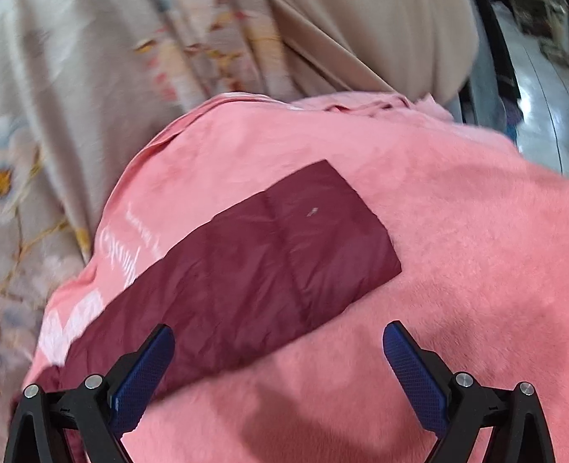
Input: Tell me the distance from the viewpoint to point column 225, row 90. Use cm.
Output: Around 38.9 cm.
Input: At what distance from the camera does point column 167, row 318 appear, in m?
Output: Roughly 0.188 m.
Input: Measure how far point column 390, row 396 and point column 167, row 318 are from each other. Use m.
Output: About 0.174 m, straight-line.
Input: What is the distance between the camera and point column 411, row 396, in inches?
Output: Approximately 2.9 in.
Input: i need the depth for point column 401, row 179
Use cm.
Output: Roughly 18.9 cm.
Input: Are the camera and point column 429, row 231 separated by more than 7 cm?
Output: Yep
